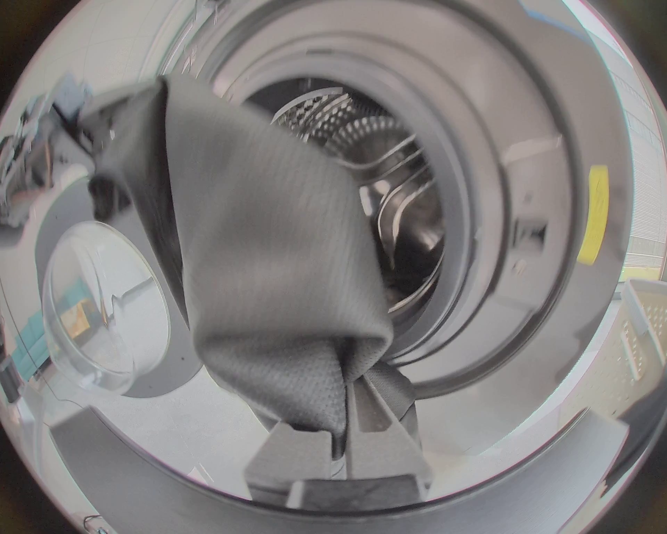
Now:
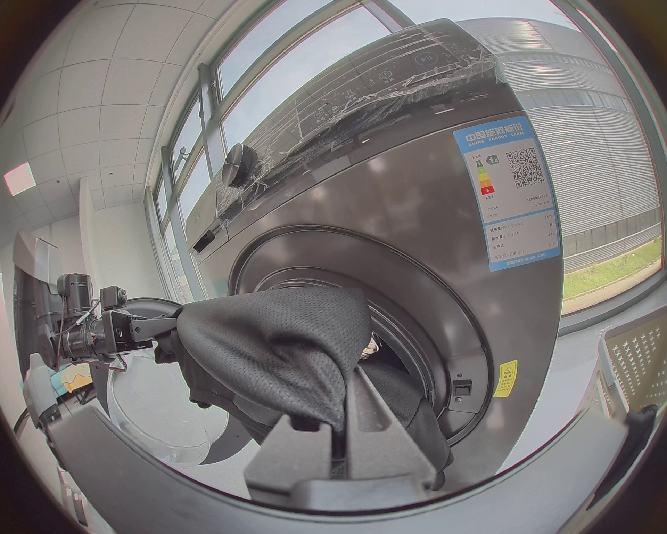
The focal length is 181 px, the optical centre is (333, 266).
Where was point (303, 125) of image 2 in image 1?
out of view
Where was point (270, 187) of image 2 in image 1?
out of view
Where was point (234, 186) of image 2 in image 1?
out of view
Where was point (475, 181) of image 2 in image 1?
out of view
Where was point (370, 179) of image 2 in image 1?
out of view
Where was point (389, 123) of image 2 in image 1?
out of view
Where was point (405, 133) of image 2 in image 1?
out of view
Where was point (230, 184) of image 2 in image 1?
out of view
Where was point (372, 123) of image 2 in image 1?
out of view
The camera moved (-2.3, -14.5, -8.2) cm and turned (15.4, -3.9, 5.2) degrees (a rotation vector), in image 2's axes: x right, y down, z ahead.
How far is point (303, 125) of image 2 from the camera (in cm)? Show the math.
Match in image 1: out of view, so can't triangulate
Depth by eye ≈ 14.8 cm
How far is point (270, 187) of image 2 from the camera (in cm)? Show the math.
Match in image 1: out of view, so can't triangulate
Depth by eye ≈ 18.6 cm
